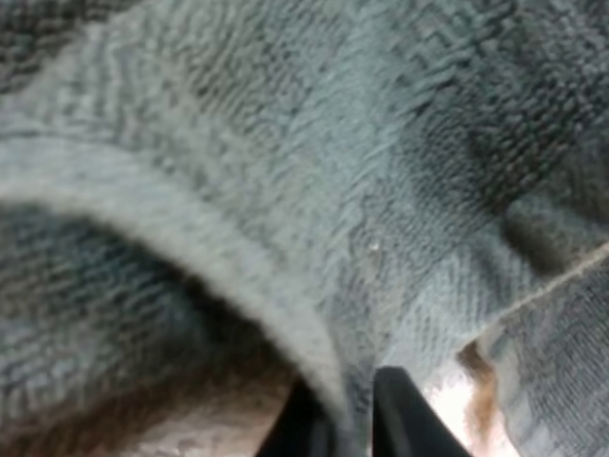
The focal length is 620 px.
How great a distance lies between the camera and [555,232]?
0.383ft

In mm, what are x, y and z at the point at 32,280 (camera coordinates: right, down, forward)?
(-36, 7, 84)

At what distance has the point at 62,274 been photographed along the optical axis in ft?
0.28

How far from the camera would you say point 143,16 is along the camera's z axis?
0.260 ft

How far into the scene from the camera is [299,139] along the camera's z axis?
9.8 cm

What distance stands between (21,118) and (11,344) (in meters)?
0.03

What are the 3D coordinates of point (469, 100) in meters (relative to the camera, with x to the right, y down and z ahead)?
(0.029, -0.022, 0.109)

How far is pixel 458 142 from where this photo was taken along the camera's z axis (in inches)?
4.45

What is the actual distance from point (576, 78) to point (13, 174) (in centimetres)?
8.6

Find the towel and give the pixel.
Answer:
(321, 172)

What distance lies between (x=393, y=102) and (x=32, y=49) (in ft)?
0.18

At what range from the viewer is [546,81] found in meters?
0.10

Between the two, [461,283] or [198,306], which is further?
[461,283]

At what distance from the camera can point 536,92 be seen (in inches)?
4.19

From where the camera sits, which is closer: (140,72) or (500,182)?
(140,72)

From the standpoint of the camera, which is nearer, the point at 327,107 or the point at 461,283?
the point at 327,107

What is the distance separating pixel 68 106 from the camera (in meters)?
0.08
